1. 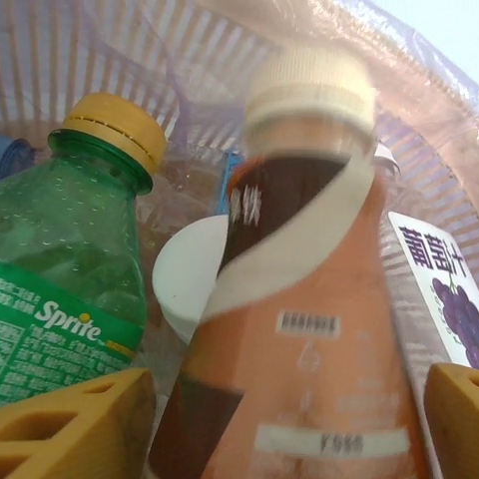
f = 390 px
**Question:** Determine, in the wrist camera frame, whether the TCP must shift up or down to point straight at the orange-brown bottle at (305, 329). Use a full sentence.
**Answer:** It has to go up to point at the orange-brown bottle at (305, 329).

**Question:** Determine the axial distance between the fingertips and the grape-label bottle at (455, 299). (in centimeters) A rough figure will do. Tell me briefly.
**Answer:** Close to 4 centimeters.

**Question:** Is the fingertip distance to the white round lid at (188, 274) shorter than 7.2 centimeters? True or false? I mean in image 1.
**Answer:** True

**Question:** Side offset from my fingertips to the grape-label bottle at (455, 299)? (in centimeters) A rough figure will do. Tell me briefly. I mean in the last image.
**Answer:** Looks like 5 centimeters right.

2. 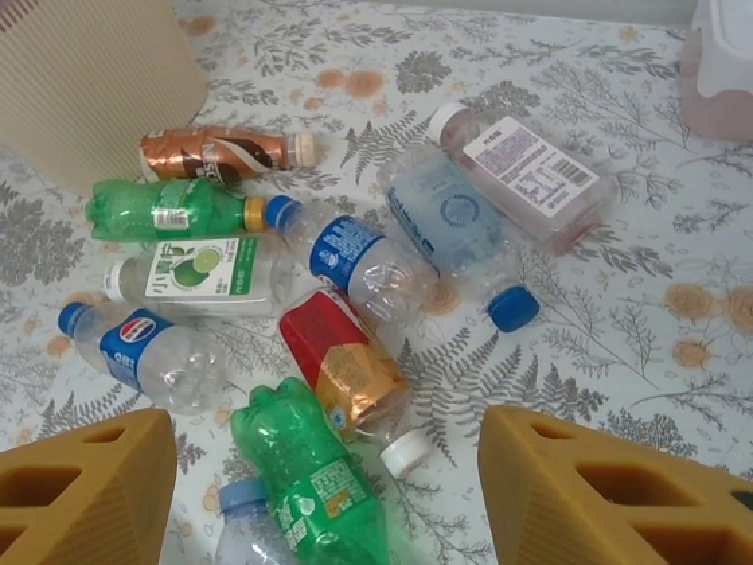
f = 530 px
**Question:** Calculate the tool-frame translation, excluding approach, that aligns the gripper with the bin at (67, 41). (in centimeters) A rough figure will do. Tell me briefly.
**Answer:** Correction is 20 centimeters left and 3 centimeters up.

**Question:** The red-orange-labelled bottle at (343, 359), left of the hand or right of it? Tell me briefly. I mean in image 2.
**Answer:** Right for the red-orange-labelled bottle at (343, 359).

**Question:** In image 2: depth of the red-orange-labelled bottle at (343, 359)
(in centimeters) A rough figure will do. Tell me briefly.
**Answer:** That's 35 centimeters.

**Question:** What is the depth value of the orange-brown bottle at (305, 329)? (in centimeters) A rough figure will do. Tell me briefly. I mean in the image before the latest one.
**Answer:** About 7 centimeters.

